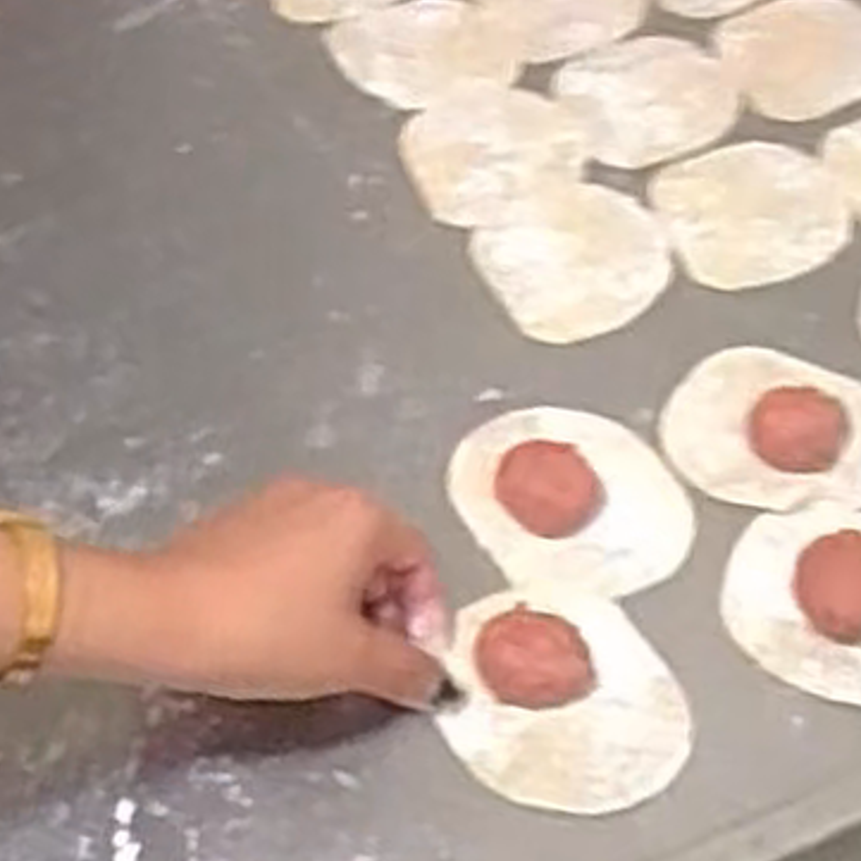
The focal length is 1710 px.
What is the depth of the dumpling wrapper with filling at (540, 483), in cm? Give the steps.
Edge pixels: (450, 502), (693, 504)
True size ≈ 8.8 cm
Size in the image = √((693 − 450)² + (504 − 502)²) = 243 px
Depth = focal length × true size / size in the image = 1710 × 8.8 / 243 = 61.9 cm
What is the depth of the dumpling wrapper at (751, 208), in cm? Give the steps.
Edge pixels: (654, 217), (853, 217)
True size ≈ 8.4 cm
Size in the image = 853 − 654 = 199 px
Depth = focal length × true size / size in the image = 1710 × 8.4 / 199 = 72.2 cm
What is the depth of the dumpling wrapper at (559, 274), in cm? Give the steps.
Edge pixels: (493, 302), (654, 222)
True size ≈ 7.4 cm
Size in the image = √((654 − 493)² + (302 − 222)²) = 180 px
Depth = focal length × true size / size in the image = 1710 × 7.4 / 180 = 70.3 cm
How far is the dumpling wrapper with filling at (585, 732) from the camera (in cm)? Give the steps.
Edge pixels: (434, 721), (693, 719)
True size ≈ 8.5 cm
Size in the image = √((693 − 434)² + (721 − 719)²) = 259 px
Depth = focal length × true size / size in the image = 1710 × 8.5 / 259 = 56.1 cm
